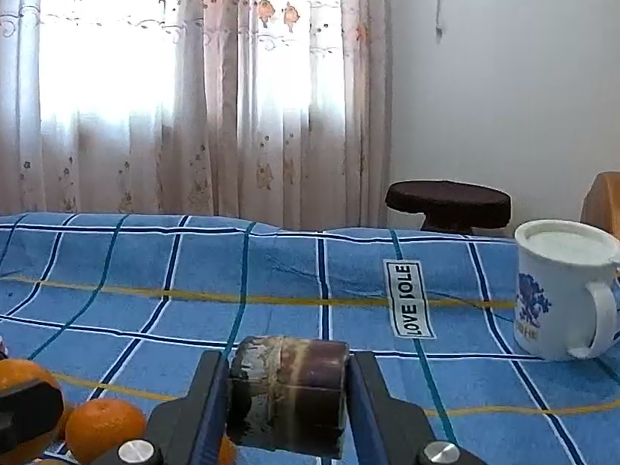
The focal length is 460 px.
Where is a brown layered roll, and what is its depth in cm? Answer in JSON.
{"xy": [284, 383], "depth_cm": 11.2}
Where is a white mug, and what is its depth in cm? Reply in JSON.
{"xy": [567, 261], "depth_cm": 29.6}
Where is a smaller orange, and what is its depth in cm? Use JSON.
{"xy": [101, 424], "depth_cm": 21.6}
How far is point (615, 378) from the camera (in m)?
0.279
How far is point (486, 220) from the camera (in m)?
1.922
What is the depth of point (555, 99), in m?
1.975
